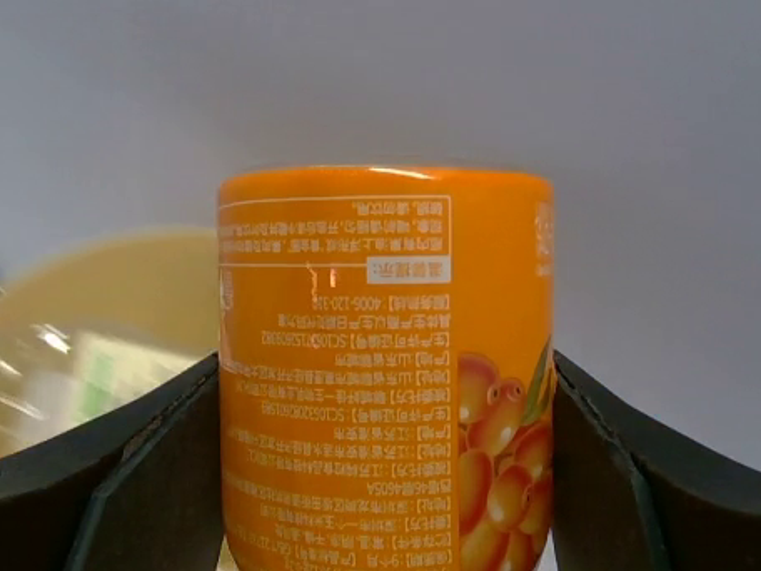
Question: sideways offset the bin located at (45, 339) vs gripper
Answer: 0.215 m to the left.

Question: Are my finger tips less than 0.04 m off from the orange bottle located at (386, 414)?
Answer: No.

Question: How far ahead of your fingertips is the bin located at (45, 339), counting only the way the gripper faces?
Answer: 0.135 m.

